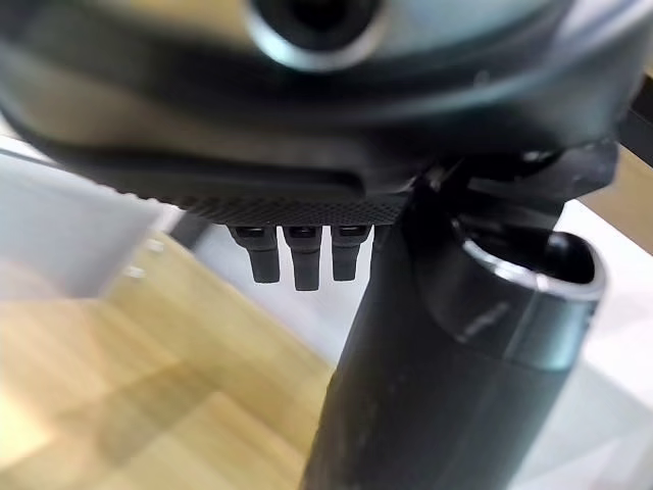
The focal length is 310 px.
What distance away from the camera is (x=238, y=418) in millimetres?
194

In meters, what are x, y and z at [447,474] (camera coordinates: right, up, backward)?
(0.025, -0.050, -0.072)

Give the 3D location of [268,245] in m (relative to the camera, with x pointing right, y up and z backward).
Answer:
(-0.030, 0.005, -0.131)

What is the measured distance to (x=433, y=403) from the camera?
0.068 meters

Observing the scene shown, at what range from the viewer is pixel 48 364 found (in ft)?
0.491

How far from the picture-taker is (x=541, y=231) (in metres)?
0.061

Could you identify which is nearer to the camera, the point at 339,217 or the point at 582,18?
the point at 582,18

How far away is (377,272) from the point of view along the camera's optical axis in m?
0.074

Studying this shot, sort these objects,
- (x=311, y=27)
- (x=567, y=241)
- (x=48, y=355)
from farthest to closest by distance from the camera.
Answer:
(x=48, y=355) → (x=567, y=241) → (x=311, y=27)

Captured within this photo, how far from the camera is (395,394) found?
0.072 meters

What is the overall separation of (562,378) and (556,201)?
36 mm

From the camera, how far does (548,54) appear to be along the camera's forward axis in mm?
45

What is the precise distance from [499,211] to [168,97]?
59 millimetres

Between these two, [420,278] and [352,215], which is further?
[352,215]

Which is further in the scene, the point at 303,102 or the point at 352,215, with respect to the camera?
the point at 352,215

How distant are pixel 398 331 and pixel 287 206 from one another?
4.0 cm

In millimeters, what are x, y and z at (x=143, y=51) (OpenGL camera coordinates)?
(-27, 28, -43)

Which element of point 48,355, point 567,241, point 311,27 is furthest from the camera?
point 48,355

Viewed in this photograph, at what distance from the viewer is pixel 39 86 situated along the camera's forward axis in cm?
4.6

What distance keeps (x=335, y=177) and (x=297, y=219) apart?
27 mm

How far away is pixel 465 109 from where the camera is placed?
0.050m

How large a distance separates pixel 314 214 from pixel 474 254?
4.3cm
